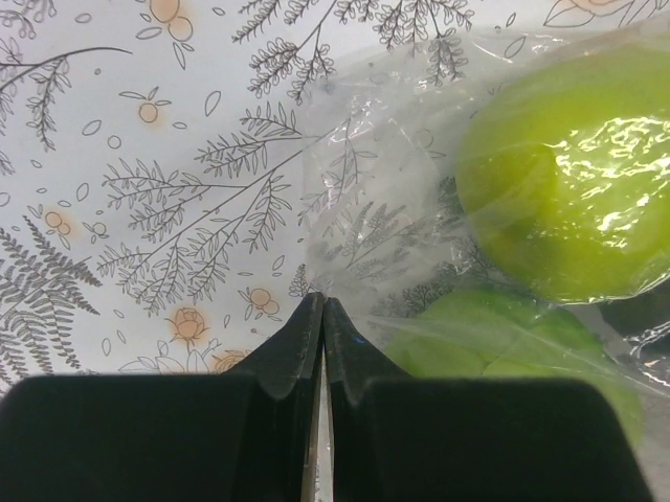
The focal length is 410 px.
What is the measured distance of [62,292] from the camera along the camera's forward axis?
0.220 m

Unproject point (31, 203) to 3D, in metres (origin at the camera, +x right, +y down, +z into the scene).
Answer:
(-0.146, -0.025, 0.200)

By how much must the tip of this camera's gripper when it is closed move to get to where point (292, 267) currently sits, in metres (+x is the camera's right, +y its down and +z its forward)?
(-0.015, -0.012, 0.047)

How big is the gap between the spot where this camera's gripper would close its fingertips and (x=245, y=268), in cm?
6.4

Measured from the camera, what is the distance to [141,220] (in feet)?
0.645

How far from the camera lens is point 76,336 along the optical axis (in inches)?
9.12

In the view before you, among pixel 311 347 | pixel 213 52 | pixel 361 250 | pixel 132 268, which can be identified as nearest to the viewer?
pixel 311 347

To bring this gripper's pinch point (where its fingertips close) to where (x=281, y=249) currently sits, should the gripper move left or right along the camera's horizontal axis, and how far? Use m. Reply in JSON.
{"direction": "left", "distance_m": 0.020}

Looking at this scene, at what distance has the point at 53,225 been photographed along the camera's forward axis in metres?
0.204

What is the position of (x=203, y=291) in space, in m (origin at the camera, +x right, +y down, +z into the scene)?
(-0.063, 0.018, 0.208)

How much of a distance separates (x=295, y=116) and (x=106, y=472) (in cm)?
15.8

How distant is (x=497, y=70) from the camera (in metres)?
0.153

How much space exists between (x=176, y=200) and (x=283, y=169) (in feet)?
0.176

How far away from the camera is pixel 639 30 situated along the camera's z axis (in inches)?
5.60

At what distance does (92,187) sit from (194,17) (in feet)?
0.301

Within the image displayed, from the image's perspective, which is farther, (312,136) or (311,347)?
(312,136)

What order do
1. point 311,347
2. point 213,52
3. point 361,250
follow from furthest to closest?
point 361,250 > point 213,52 > point 311,347

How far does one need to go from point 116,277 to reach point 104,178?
0.053 meters

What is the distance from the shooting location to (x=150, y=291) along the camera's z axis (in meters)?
0.213

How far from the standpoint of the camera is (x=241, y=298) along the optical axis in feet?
0.680

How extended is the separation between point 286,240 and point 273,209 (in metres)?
0.015

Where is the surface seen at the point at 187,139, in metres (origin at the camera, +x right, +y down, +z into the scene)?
(-0.060, -0.050, 0.178)

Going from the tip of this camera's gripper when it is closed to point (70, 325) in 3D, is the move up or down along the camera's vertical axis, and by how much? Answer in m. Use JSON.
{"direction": "down", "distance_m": 0.022}

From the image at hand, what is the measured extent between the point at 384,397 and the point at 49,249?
0.232 m

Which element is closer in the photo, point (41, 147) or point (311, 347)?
point (311, 347)

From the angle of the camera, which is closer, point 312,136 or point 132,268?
point 312,136

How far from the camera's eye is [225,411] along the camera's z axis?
3.1 centimetres
